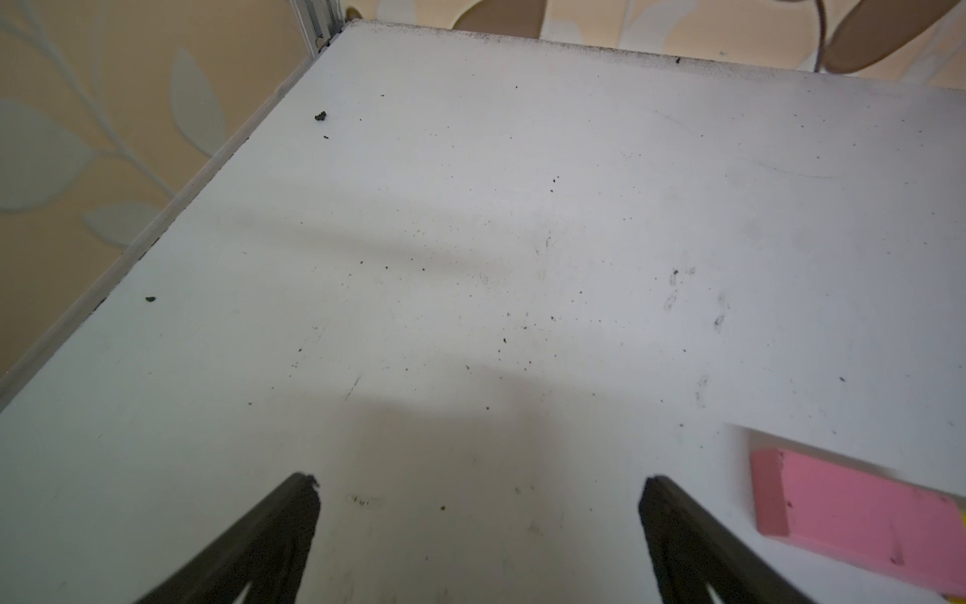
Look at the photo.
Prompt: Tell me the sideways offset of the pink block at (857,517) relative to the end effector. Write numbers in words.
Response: thirteen centimetres to the right

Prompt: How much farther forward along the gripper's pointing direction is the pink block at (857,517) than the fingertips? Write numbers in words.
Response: one centimetre

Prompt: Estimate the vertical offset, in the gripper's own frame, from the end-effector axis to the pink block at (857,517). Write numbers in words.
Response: three centimetres down

